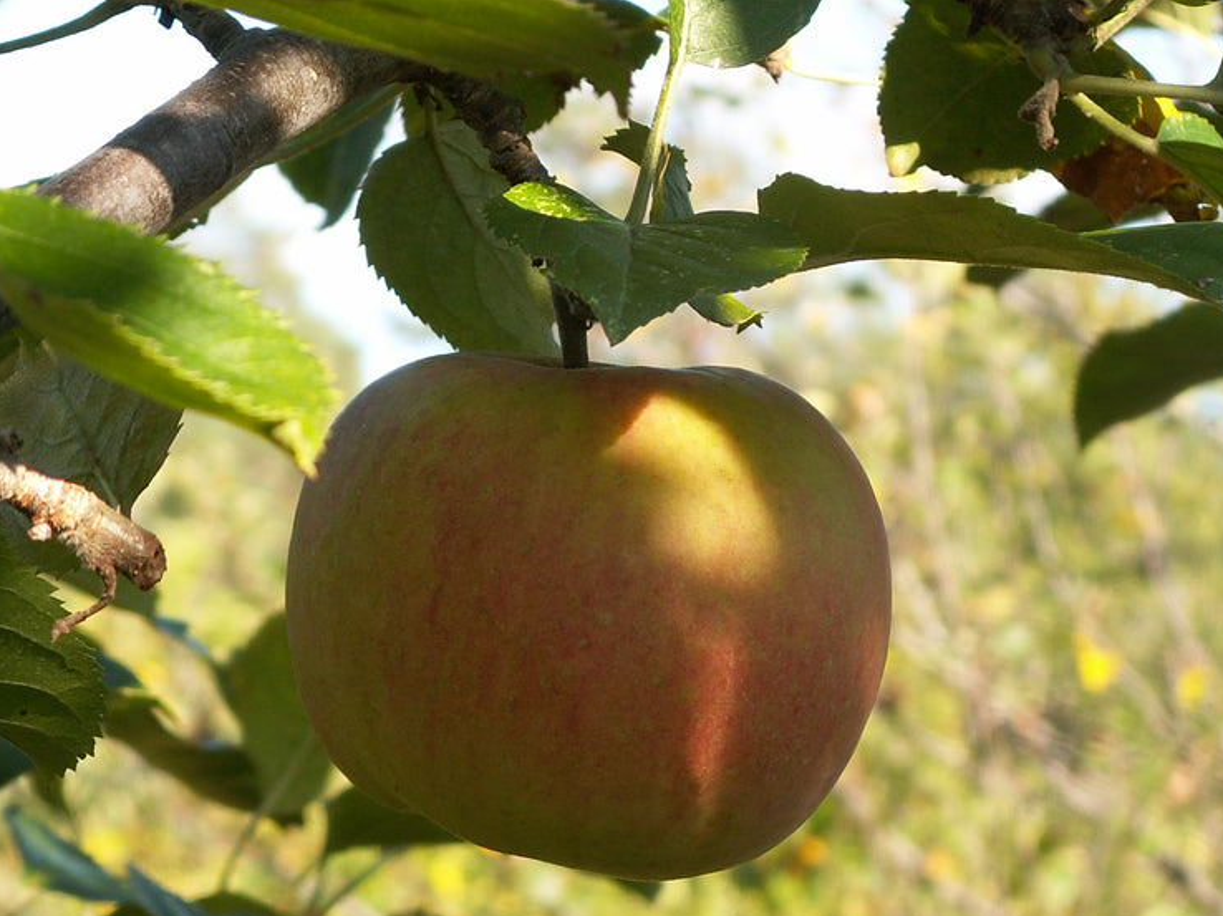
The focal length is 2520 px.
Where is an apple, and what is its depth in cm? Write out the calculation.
Location: (587, 605)
Edge pixels: (292, 554), (882, 658)
Apparent size = sqrt((882 - 292)^2 + (658 - 554)^2) = 599 px
Physical size: about 8.0 cm
Distance from the camera = focal length * physical size / apparent size = 2520 * 8.0 / 599 = 33.7 cm
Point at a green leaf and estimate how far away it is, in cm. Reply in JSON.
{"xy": [993, 239], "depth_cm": 32.0}
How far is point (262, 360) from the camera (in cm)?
25.4
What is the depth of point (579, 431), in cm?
33.6
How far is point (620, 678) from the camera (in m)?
0.33
